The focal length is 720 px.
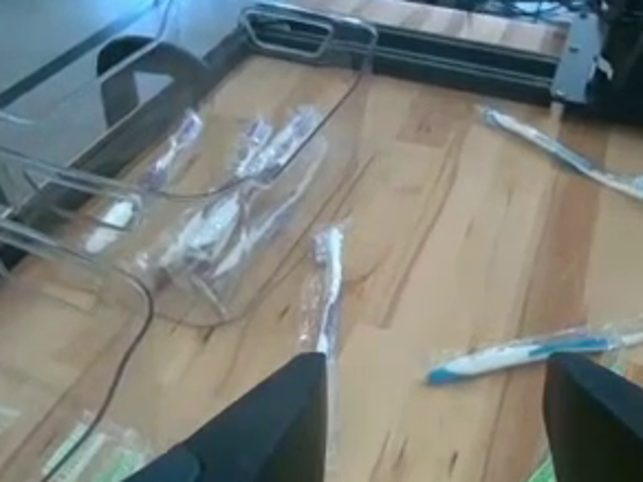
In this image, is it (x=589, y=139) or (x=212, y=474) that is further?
(x=589, y=139)

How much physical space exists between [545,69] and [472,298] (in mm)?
329

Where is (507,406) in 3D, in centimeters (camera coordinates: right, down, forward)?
(10.6, 9.4, 39.4)

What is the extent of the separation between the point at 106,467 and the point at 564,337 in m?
0.269

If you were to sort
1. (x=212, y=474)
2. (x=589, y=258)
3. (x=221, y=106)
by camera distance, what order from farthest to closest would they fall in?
(x=221, y=106) > (x=589, y=258) > (x=212, y=474)

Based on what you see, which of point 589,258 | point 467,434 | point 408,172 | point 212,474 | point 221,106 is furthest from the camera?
point 221,106

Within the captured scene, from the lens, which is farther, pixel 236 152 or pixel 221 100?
pixel 221 100

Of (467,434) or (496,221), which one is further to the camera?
(496,221)

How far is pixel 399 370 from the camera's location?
1.364ft

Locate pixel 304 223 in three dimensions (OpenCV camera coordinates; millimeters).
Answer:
(-11, -13, 523)

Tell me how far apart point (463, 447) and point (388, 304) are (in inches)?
4.50

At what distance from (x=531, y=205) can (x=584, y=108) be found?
15.8 cm

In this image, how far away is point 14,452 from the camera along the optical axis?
0.377 m

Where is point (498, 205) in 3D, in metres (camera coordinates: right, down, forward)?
(0.137, -0.027, 0.541)

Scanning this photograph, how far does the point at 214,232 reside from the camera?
0.478m

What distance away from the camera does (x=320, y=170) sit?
56.6 cm

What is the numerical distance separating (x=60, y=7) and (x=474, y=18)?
2.869 m

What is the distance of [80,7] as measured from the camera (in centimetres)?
324.7

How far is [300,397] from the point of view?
0.086 metres

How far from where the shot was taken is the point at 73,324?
44.9 centimetres

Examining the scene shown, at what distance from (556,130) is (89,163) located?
1.294 feet

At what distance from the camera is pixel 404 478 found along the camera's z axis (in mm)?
361

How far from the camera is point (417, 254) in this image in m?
0.498
